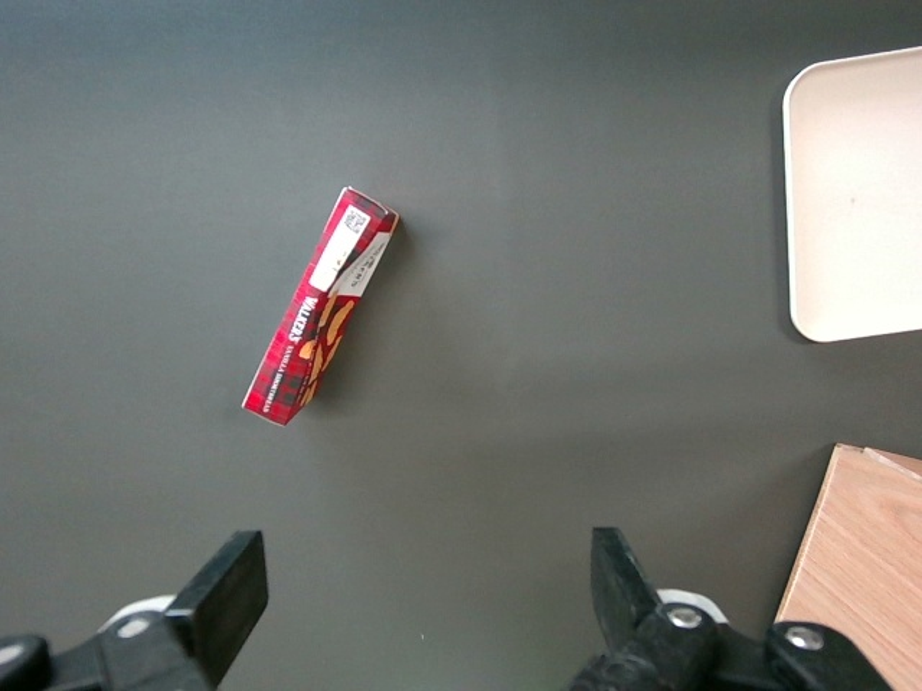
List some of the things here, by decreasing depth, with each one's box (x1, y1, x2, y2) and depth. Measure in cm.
white plastic tray: [784, 48, 922, 341], 53.1 cm
red cookie box: [243, 187, 399, 425], 44.8 cm

